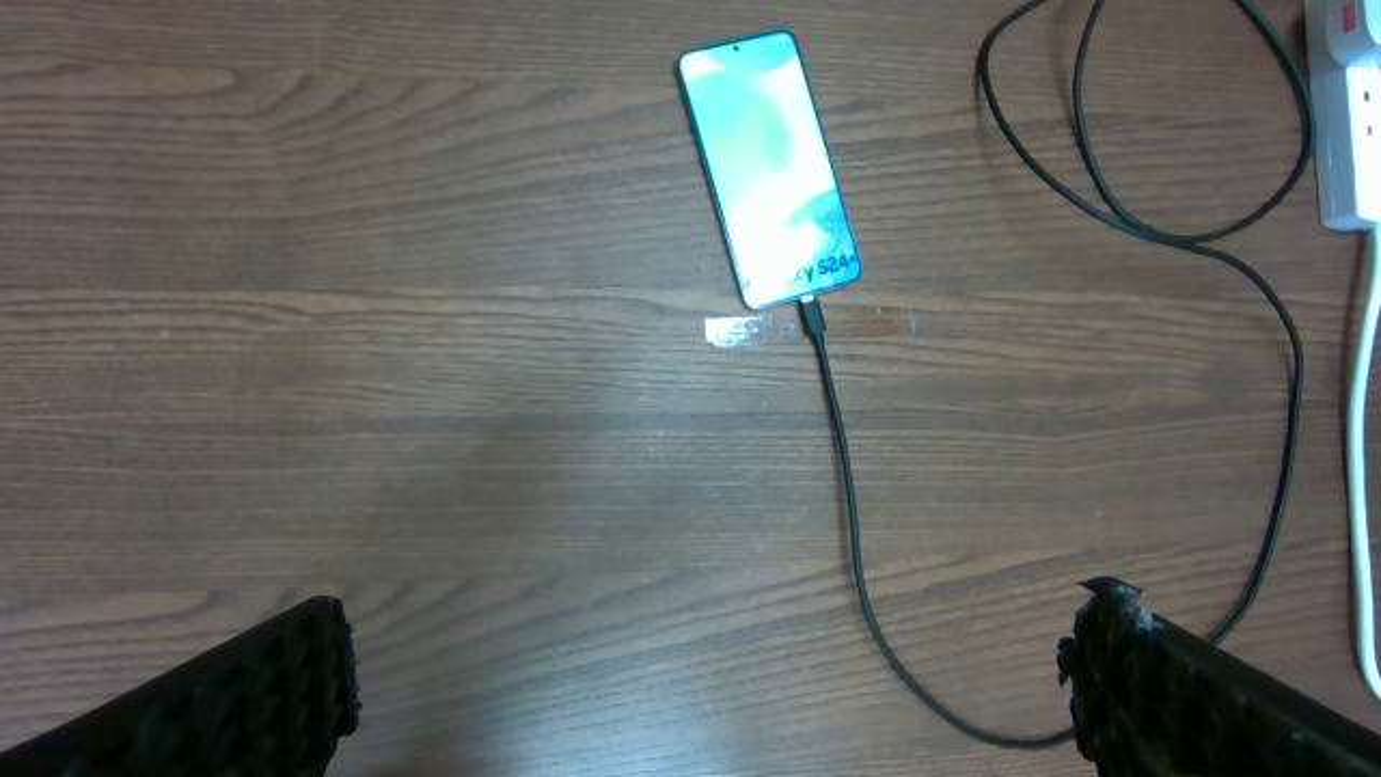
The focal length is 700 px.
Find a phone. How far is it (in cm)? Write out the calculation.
Location: (745, 85)
Edges: (711, 185), (827, 151)
Apparent span = sqrt((827 - 711)**2 + (185 - 151)**2) = 121 px
Real span ~ 7.4 cm
Depth = focal length * real span / apparent span = 700 * 7.4 / 121 = 42.8 cm
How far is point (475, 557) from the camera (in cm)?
39.3
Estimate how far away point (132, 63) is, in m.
0.375
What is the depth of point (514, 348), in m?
0.399
